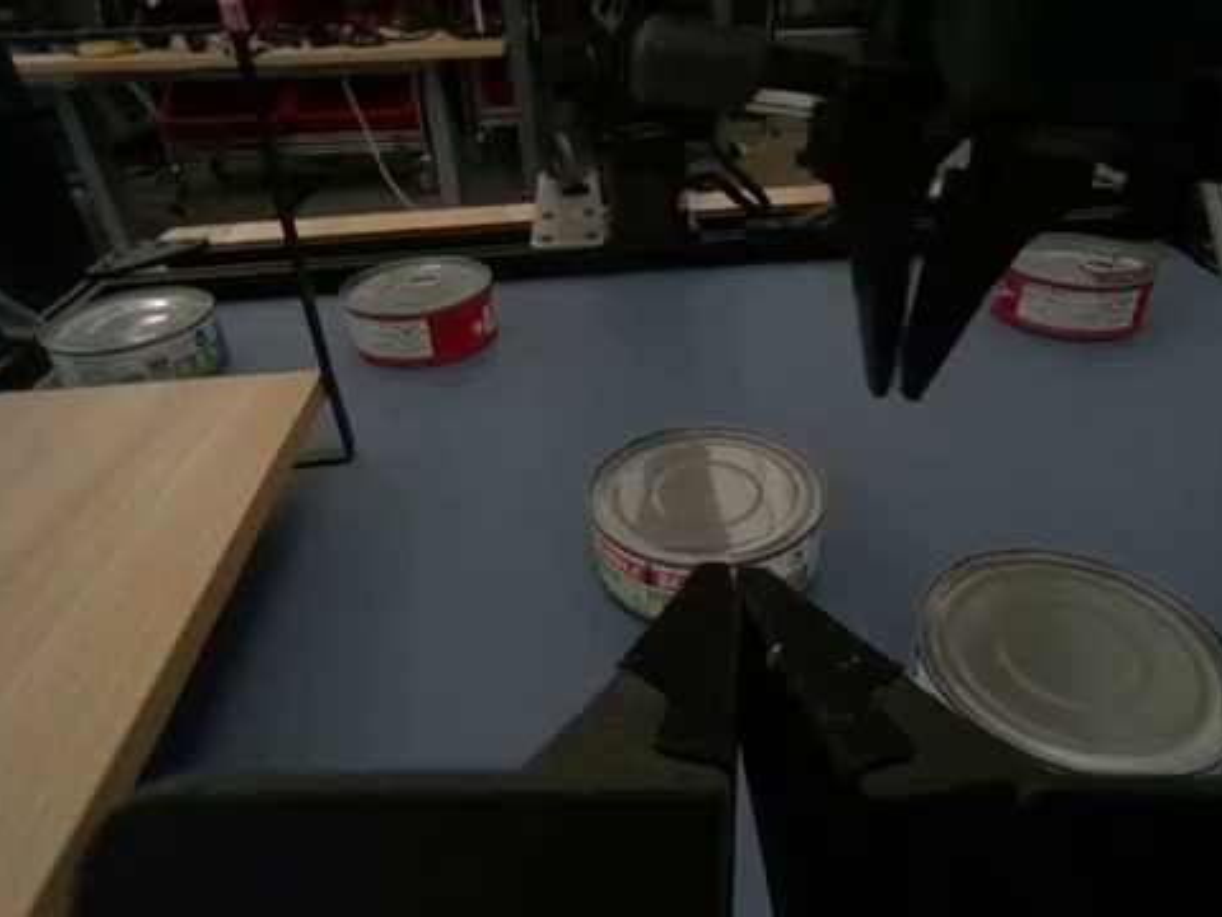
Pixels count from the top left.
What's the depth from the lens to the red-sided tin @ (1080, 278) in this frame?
44.8 cm

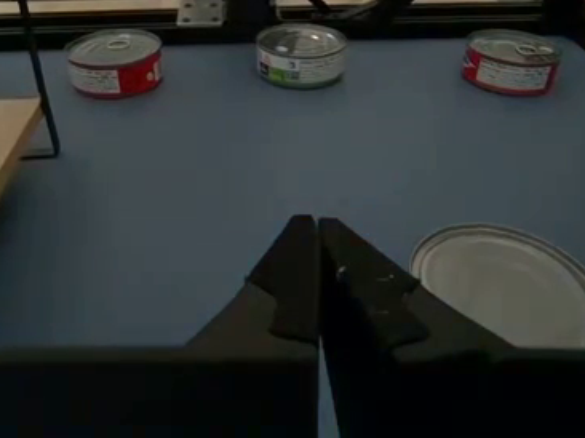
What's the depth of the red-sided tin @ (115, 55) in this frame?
44.8 cm

